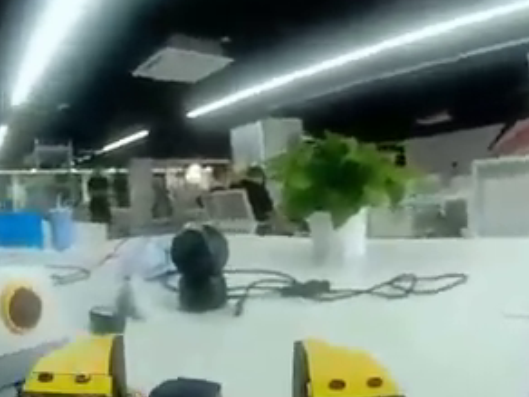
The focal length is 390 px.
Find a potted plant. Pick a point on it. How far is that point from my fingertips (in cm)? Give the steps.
Where the fingertips would meet: pixel (256, 317), depth ≈ 12.8 cm
Potted plant: pixel (334, 174), depth ≈ 83.5 cm
Forward = object depth - fingertip depth = 83.5 - 12.8 = 70.7 cm
Right of the fingertips ≈ 23.3 cm
Down from the fingertips ≈ -2.2 cm
Total distance = √(forward² + right² + down²) = √(70.7² + 23.3² + (-2.2)²) = 74.5 cm
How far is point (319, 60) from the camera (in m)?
4.209
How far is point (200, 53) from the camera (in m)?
3.890
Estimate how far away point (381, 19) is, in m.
3.444
